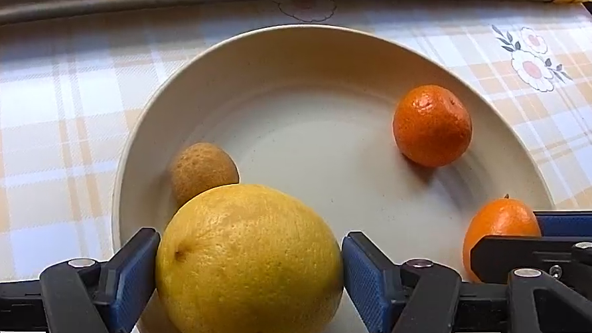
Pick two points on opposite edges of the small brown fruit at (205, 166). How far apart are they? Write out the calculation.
Actual size ≈ 2.4 cm
Edge pixels: (170, 181), (230, 157)
Size in pixels = √((230 − 170)² + (181 − 157)²) = 65 px
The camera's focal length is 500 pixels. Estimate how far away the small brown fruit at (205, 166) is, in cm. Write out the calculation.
Distance = focal length × actual size / size in pixels = 500 × 2.4 / 65 = 18.5 cm
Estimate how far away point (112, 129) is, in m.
0.209
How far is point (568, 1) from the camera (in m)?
0.381
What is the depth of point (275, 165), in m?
0.213
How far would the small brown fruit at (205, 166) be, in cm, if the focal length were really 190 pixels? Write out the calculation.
Distance = focal length × actual size / size in pixels = 190 × 2.4 / 65 = 7.0 cm
